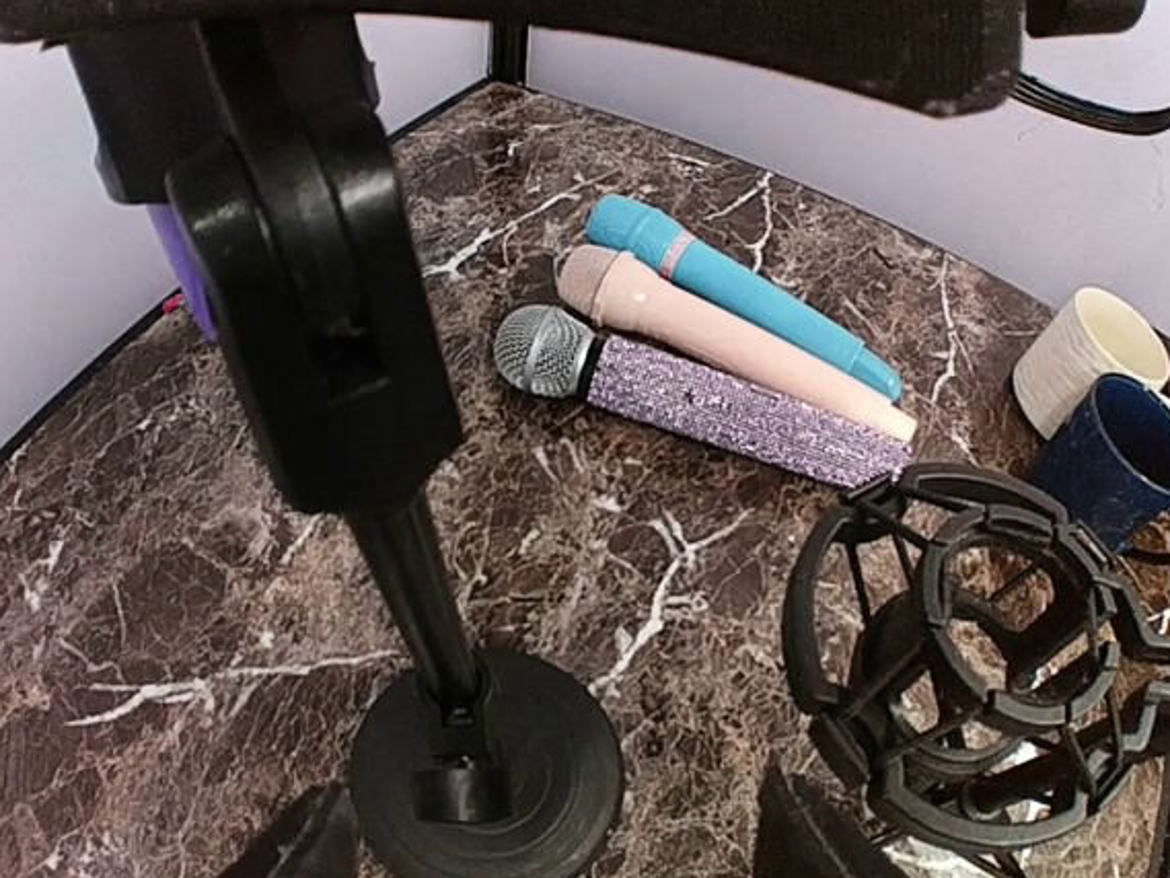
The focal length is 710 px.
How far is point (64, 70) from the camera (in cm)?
30.9
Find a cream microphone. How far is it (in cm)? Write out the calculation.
Position in the image: (613, 288)
Endpoints: (564, 268), (869, 387)
Span in the image = sqrt((869 - 564)^2 + (387 - 268)^2) = 327 px
Actual span ≈ 19.7 cm
Distance from the camera = focal length * actual span / span in the image = 710 * 19.7 / 327 = 42.8 cm
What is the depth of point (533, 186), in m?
0.539
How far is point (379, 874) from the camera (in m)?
0.249
